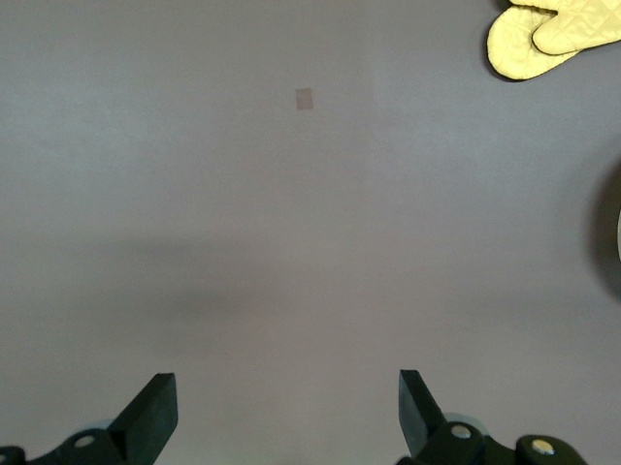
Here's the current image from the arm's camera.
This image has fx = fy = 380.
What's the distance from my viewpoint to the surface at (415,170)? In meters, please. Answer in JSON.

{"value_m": 0.562}

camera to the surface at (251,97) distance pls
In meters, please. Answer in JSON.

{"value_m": 0.549}

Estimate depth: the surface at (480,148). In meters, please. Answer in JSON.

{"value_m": 0.556}

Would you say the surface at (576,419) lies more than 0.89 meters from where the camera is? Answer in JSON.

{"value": false}

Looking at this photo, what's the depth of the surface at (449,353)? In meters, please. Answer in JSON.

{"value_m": 0.607}

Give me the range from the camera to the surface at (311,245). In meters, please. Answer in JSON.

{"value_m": 0.582}

